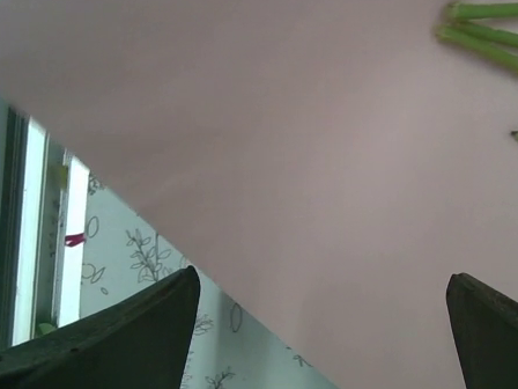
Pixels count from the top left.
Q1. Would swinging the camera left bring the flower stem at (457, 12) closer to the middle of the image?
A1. No

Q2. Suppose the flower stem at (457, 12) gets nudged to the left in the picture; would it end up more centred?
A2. Yes

